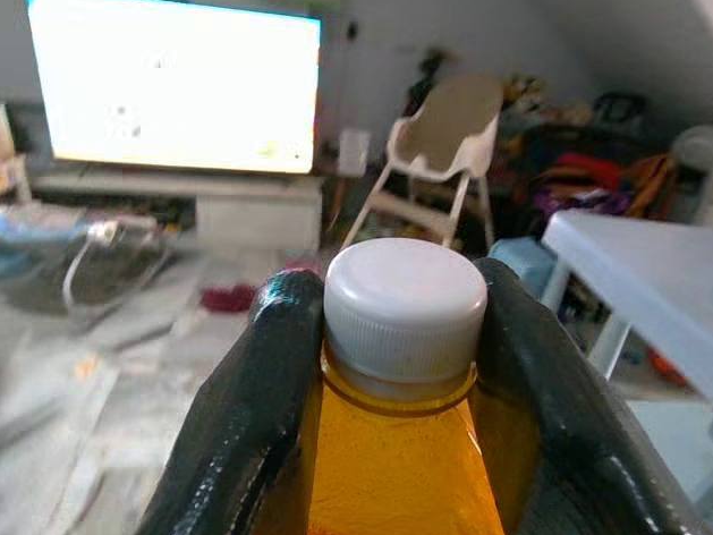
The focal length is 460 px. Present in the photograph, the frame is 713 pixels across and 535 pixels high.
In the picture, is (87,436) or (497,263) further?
(87,436)

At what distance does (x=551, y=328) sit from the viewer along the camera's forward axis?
0.227ft

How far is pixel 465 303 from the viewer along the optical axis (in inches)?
2.86

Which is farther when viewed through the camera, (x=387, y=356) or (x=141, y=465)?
(x=141, y=465)

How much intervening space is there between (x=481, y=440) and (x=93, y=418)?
51.91 inches

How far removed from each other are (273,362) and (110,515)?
1126 mm

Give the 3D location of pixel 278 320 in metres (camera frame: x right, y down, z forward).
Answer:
(-0.012, 0.008, 0.069)

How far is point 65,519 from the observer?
93.1 cm

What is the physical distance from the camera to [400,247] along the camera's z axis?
85mm

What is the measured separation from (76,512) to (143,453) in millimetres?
165

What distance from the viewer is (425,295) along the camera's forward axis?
0.073 metres

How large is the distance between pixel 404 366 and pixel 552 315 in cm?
2.5

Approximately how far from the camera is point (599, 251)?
1.725ft

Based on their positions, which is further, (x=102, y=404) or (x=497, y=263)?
(x=102, y=404)

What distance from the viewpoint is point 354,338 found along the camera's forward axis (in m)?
0.072

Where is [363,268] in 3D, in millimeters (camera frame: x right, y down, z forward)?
(1, 0, 78)

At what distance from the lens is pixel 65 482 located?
0.997 metres

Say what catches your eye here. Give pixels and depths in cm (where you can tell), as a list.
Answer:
- ribbed white cap [405,308]: 7.0 cm
- orange bottle [393,472]
